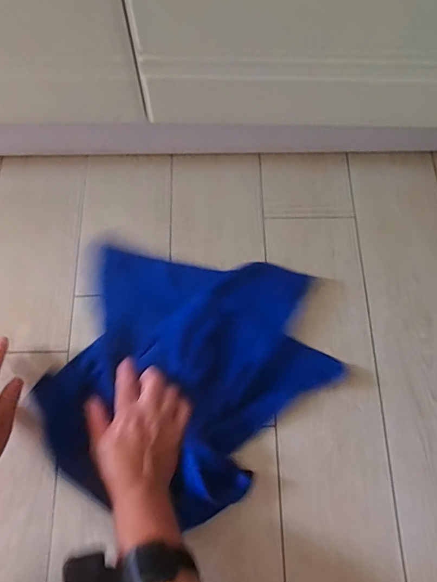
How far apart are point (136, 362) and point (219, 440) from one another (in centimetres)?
12.5

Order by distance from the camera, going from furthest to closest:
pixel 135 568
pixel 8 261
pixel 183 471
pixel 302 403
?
pixel 8 261, pixel 302 403, pixel 183 471, pixel 135 568

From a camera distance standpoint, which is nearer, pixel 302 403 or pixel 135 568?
pixel 135 568

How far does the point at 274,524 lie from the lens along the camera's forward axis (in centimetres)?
44.8

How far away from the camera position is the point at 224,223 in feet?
1.851

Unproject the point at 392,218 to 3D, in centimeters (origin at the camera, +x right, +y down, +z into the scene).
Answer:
(22.9, -9.6, 56.3)

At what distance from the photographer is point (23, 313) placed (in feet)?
1.680

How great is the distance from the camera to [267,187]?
0.579 meters

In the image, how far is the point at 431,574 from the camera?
0.434 metres

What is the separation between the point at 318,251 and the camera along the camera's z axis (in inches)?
21.69

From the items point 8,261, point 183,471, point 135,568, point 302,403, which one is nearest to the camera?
point 135,568

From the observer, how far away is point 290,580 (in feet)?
1.412

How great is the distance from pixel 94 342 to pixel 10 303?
0.386 feet

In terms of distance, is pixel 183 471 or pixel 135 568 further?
pixel 183 471

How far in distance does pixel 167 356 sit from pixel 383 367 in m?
0.251

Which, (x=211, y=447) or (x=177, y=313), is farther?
(x=177, y=313)

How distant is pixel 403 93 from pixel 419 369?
1.034 feet

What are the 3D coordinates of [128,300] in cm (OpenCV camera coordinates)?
(-10.9, 1.1, 51.6)

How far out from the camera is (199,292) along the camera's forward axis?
20.24 inches

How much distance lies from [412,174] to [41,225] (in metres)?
0.501

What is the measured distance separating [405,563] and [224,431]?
0.226 meters

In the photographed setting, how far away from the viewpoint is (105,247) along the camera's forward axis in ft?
1.784

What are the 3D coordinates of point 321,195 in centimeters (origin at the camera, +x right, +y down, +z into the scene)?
(13.8, -12.8, 57.4)
